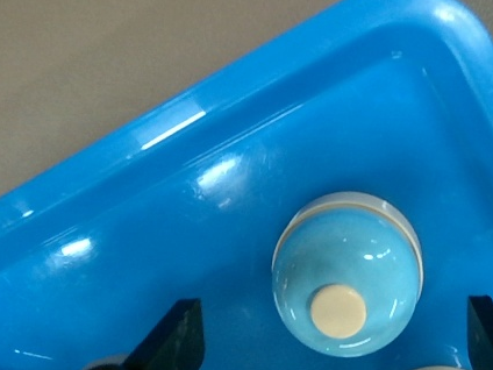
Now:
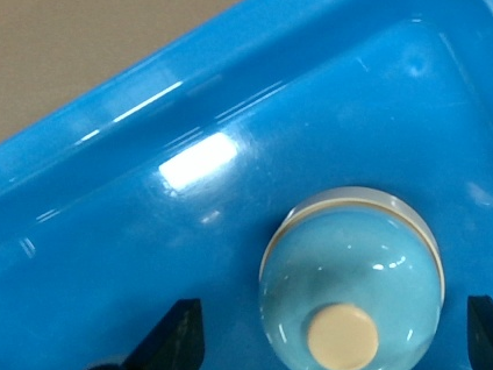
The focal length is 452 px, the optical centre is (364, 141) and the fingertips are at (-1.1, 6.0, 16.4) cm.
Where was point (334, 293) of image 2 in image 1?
[332, 276]
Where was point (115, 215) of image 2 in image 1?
[152, 215]
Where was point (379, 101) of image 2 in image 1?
[369, 122]
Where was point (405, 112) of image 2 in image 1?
[390, 130]
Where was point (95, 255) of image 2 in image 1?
[136, 248]
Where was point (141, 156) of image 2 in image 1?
[173, 168]
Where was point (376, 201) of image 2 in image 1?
[367, 204]
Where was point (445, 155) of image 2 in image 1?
[424, 165]
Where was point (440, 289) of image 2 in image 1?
[419, 275]
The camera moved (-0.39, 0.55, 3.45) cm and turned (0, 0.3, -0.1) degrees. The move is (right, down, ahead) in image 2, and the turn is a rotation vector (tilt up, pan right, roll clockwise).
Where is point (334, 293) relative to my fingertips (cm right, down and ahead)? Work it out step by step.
Same point in image 1: (332, 276)
Lens distortion: small
Corrected for the turn = (332, 276) rotated by (0, -0.3, 0.1) degrees = (329, 276)
Disparity in y = 276 - 293 = -17 px
Pixels from centre = 276 - 141 = 135 px
Depth = (focal length * move down - pixels from centre * move ahead) / disparity = (452 * 0.55 - 135 * 3.45) / (-17) = (248.6 - 465.75) / (-17) = -217.15 / (-17) = 12.8 cm
Right of the camera = (x - centre x) * depth / focal length = (334 - 364) * 12.8 / 452 = -0.8 cm
Down from the camera = (y - centre y) * depth / focal length = (293 - 141) * 12.8 / 452 = 4.3 cm
Offset = (right, down, depth) - fingertips = (-0.8, 4.3, 12.8) - (-1.1, 6.0, 16.4) = (0.3, -1.7, -3.6) cm
Would the fingertips close on that exact spot? no
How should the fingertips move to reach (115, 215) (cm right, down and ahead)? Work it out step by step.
Same point in image 1: (152, 215)
Lens distortion: small
Corrected for the turn = (152, 215) rotated by (0, -0.3, 0.1) degrees = (149, 215)
Disparity in x = 149 - 115 = 34 px
Pixels from centre = 149 - 364 = -215 px
Depth = (focal length * move right - pixels from centre * move ahead) / disparity = (452 * (-0.39) - (-215) * 3.45) / 34 = (-176.28 - (-741.75)) / 34 = 565.47 / 34 = 16.6 cm
Right of the camera = (x - centre x) * depth / focal length = (115 - 364) * 16.6 / 452 = -9.1 cm
Down from the camera = (y - centre y) * depth / focal length = (215 - 141) * 16.6 / 452 = 2.7 cm
Offset = (right, down, depth) - fingertips = (-9.1, 2.7, 16.6) - (-1.1, 6.0, 16.4) = (-8.0, -3.3, 0.2) cm
Would the fingertips close on that exact spot? no
